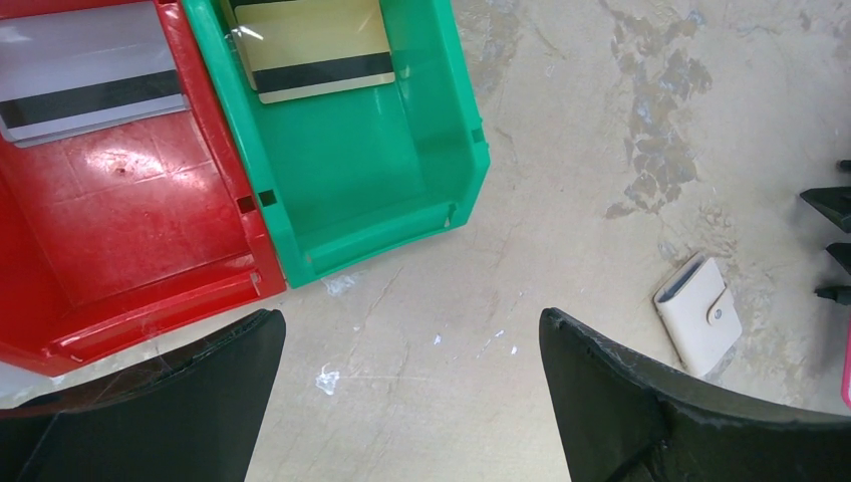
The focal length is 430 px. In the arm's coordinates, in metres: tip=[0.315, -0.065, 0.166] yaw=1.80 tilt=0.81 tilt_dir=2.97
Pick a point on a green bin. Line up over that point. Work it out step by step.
Green bin: pixel (364, 158)
Where the gripper would land: (341, 268)
Offset right in the image ≈ 0.022 m
Offset up in the image ≈ 0.069 m
Image right, in the arm's axes = (cos(yaw), sin(yaw)) = (cos(1.80), sin(1.80)) = (-0.227, 0.974)
Image up, in the arm's axes = (-sin(yaw), cos(yaw)) = (-0.974, -0.227)
Move = offset right × image right + offset up × image up = 0.022 × (-0.227, 0.974) + 0.069 × (-0.974, -0.227) = (-0.072, 0.006) m
Goal = tip + move = (0.315, -0.065) + (-0.072, 0.006) = (0.243, -0.059) m
Length of the move = √((-0.072)² + 0.006²) = 0.072 m
Lined up already (within 0.02 m)? 0.072 ≥ 0.02, so no
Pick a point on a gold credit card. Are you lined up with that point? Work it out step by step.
Gold credit card: pixel (314, 47)
Where the gripper would land: (341, 268)
Offset right in the image ≈ -0.011 m
Offset up in the image ≈ 0.132 m
Image right, in the arm's axes = (cos(yaw), sin(yaw)) = (cos(1.80), sin(1.80)) = (-0.227, 0.974)
Image up, in the arm's axes = (-sin(yaw), cos(yaw)) = (-0.974, -0.227)
Move = offset right × image right + offset up × image up = -0.011 × (-0.227, 0.974) + 0.132 × (-0.974, -0.227) = (-0.126, -0.041) m
Goal = tip + move = (0.315, -0.065) + (-0.126, -0.041) = (0.189, -0.106) m
Length of the move = √((-0.126)² + (-0.041)²) = 0.133 m
Lined up (within 0.02 m)? 0.133 ≥ 0.02, so no
